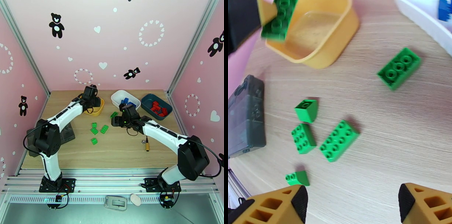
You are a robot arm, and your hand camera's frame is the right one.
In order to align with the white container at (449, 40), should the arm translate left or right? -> Right, I think.
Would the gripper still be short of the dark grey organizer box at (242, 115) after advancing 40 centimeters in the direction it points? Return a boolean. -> False
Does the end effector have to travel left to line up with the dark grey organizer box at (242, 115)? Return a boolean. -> True
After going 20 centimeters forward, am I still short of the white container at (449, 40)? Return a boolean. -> False
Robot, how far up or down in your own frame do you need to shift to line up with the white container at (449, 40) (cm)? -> Offset is 10.3 centimeters up.
